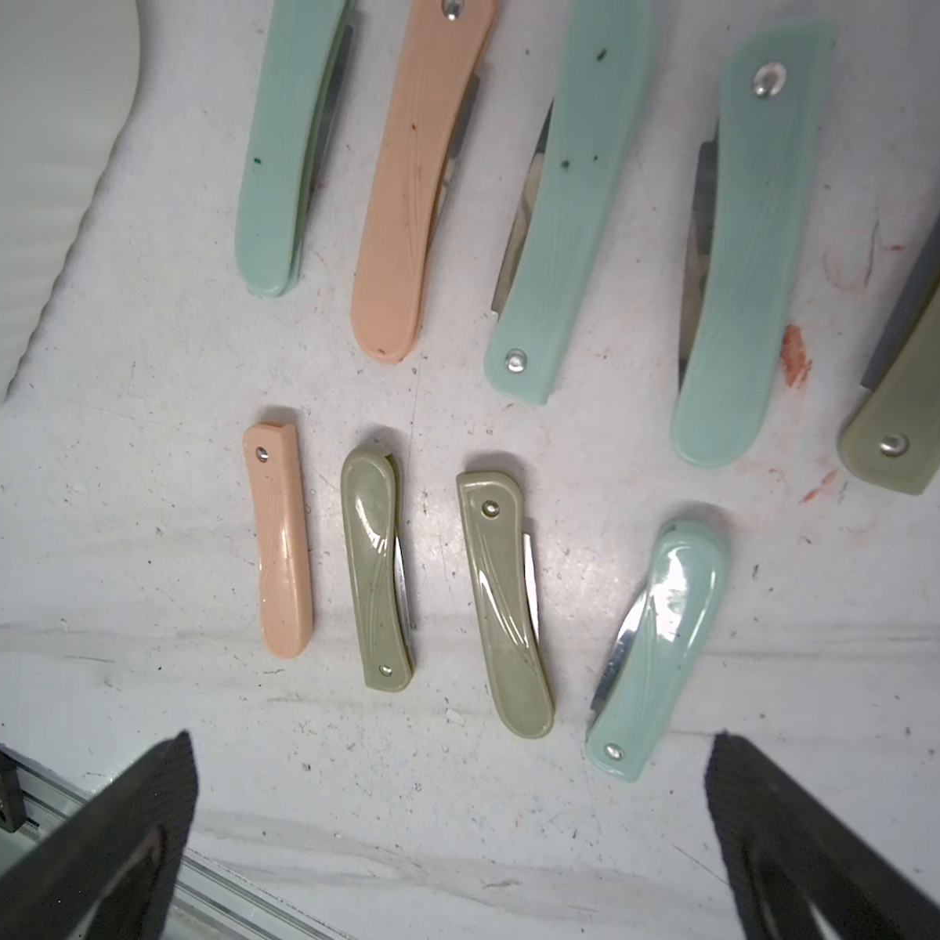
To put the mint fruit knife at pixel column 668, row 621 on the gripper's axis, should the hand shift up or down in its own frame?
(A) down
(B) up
A
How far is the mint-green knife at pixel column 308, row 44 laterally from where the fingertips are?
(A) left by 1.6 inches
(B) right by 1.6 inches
A
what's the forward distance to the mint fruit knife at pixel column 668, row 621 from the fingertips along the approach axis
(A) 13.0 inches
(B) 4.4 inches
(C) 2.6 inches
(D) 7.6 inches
C
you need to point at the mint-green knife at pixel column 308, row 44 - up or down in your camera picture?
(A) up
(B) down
A
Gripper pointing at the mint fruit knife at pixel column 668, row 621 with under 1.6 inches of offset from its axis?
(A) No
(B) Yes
A
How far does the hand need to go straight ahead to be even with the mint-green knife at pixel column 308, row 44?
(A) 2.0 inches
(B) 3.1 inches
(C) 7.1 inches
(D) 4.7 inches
D
